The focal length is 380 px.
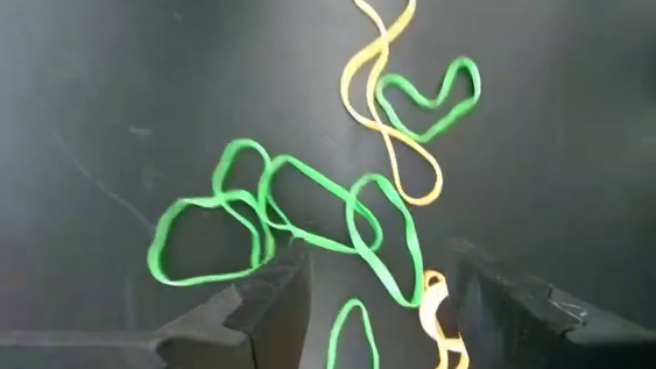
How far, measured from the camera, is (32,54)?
0.195 metres

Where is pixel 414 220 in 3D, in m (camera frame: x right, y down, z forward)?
(0.049, 0.021, 0.212)

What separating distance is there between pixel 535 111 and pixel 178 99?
0.203 metres

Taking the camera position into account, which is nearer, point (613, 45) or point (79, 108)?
point (79, 108)

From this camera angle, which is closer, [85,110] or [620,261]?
[85,110]

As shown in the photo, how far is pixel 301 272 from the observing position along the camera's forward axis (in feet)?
0.290

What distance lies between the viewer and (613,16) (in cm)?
22.5

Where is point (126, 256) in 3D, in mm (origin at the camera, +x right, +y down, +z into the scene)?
(-104, 37, 198)

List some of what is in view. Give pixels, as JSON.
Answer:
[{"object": "yellow band", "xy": [378, 69]}]

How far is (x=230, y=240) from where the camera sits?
0.667 ft

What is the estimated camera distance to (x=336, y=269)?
8.20 inches

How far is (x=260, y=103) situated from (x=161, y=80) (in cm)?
5.2

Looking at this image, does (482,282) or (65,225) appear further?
(65,225)

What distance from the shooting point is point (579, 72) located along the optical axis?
0.731 feet

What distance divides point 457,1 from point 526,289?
0.642 feet

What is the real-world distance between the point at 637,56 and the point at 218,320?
0.288 meters

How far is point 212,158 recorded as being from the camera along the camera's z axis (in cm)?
20.2

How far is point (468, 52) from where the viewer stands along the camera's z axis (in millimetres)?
216
